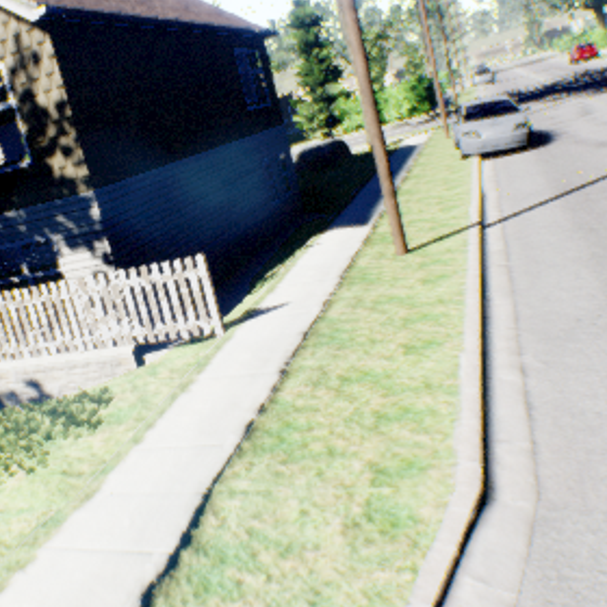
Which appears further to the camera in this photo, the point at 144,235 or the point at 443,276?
the point at 144,235

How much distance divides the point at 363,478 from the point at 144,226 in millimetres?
10227

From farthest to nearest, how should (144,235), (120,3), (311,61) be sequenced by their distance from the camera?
1. (311,61)
2. (120,3)
3. (144,235)

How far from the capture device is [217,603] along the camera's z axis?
180 inches

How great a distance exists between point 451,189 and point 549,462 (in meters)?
12.9

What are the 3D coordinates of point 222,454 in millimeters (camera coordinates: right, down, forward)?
(-805, 1405, 6592)

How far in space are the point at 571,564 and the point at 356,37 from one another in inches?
359

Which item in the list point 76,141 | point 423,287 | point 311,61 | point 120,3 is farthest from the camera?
point 311,61

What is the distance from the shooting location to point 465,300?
951 cm

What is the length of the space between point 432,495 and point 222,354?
4538 millimetres

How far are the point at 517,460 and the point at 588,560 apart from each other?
1.29 metres

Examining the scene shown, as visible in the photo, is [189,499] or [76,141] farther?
[76,141]

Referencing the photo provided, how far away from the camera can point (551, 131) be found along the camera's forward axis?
25181mm

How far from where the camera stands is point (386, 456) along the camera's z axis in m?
6.03

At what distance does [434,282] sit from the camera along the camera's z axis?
10548mm

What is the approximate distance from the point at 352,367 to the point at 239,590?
3.70 meters

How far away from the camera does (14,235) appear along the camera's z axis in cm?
1357

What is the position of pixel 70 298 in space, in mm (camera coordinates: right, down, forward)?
(-3849, -91, 10903)

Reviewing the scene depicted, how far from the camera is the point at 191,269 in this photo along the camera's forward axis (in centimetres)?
1025

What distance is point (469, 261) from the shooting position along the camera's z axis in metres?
11.3

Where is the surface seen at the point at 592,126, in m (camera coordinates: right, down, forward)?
(8.62, -5.57, 23.68)

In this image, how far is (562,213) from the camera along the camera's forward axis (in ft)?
44.1

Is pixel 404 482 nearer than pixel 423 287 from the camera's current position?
Yes
